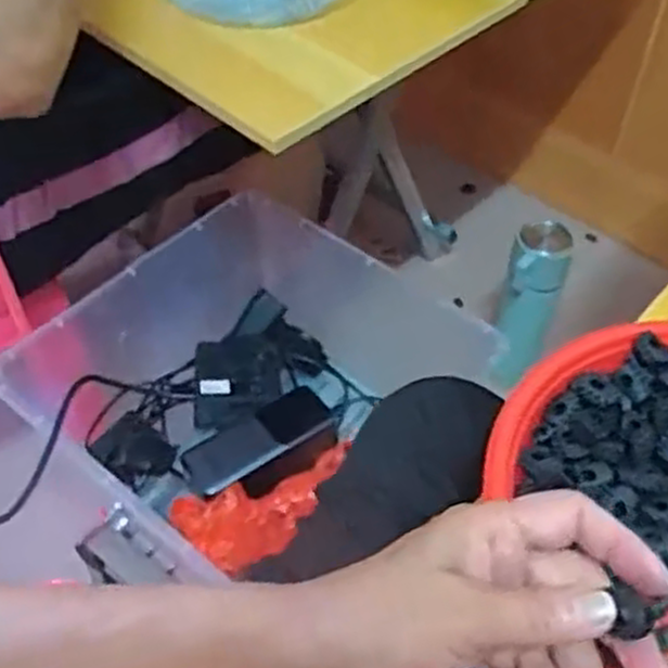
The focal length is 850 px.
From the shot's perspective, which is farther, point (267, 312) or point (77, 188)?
point (267, 312)

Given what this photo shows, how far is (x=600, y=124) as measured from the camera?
1256 millimetres

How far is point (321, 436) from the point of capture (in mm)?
730

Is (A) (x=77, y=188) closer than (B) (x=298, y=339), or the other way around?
(A) (x=77, y=188)

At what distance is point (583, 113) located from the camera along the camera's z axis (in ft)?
4.096

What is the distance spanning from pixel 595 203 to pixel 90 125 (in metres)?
0.883

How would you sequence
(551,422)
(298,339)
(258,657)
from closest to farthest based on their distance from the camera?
(258,657), (551,422), (298,339)

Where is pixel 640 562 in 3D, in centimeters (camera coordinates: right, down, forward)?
(11.4, 8.4, 32.2)

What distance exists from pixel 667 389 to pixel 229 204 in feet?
1.550

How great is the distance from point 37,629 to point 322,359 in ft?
1.755

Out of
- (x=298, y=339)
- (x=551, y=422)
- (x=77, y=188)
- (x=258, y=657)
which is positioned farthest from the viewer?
(x=298, y=339)

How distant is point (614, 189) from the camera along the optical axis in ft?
4.352

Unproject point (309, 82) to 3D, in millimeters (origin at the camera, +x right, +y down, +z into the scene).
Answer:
(-20, -212, 701)

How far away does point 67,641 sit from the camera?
0.316 meters

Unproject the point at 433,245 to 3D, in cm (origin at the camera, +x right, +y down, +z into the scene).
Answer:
(14.9, -13.6, 126.5)

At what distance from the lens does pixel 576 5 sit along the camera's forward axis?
1063 mm

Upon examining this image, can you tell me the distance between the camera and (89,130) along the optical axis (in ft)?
2.468

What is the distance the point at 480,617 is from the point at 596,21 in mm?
991

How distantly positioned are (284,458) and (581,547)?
41.2 centimetres

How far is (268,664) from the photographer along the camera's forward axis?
0.306 m

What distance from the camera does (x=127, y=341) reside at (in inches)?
29.88

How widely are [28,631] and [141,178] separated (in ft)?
1.602

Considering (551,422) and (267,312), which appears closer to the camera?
(551,422)
